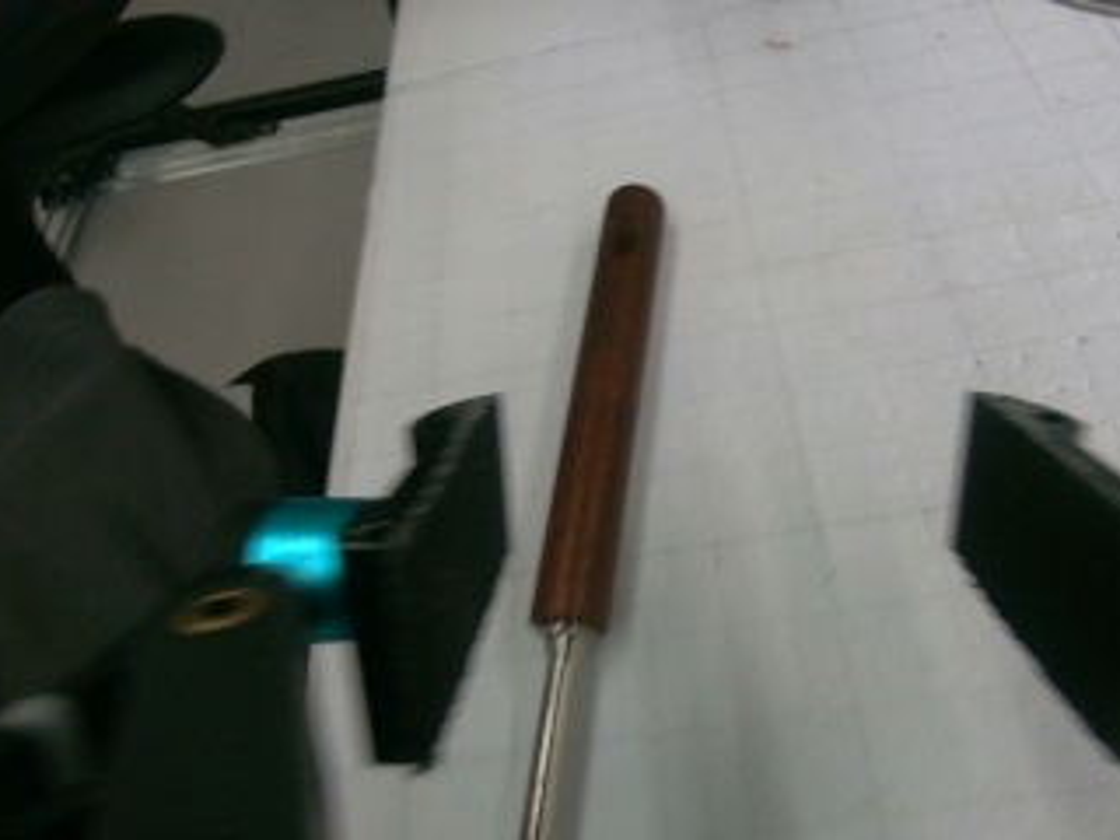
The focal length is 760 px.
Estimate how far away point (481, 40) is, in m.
0.292
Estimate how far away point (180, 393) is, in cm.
29.0
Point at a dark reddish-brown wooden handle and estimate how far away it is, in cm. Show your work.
Position in the image: (603, 411)
Edge pixels: (549, 507), (622, 518)
Apparent size = sqrt((622 - 549)^2 + (518 - 507)^2) = 74 px
Physical size: about 1.7 cm
Distance from the camera = focal length * physical size / apparent size = 760 * 1.7 / 74 = 17.5 cm
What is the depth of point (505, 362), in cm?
21.1
